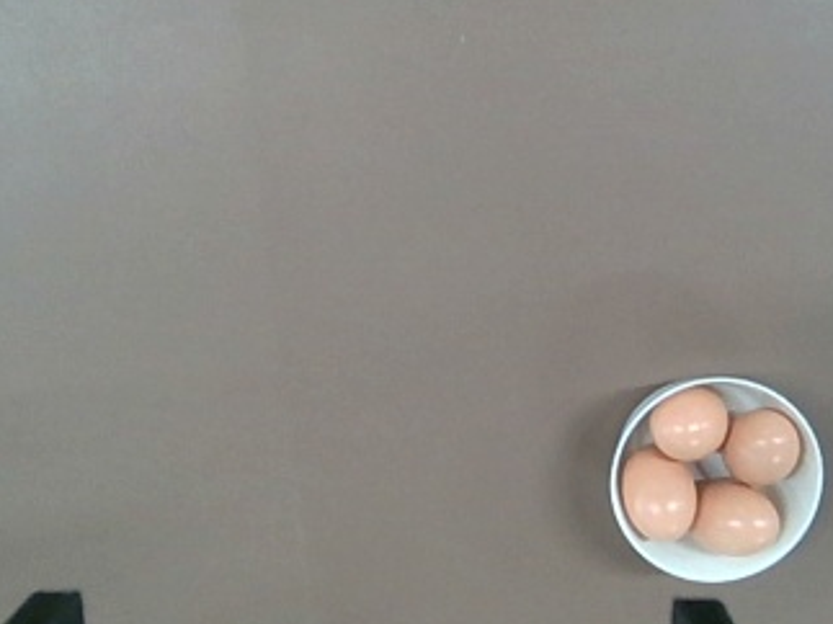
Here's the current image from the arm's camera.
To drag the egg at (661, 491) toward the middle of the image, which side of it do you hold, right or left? left
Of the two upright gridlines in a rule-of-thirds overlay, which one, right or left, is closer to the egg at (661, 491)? right
